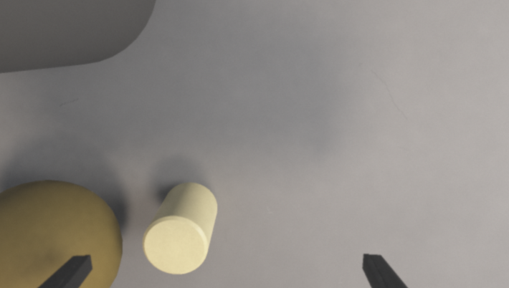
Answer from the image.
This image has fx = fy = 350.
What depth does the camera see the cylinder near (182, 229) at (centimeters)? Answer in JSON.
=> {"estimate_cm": 14.9}
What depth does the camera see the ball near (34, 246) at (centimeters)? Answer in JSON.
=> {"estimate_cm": 13.2}
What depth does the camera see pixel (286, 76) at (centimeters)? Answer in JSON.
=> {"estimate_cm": 17.2}
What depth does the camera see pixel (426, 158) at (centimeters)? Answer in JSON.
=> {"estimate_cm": 18.3}
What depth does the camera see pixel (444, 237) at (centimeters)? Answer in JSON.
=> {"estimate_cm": 19.5}
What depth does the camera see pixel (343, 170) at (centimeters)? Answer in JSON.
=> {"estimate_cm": 18.5}
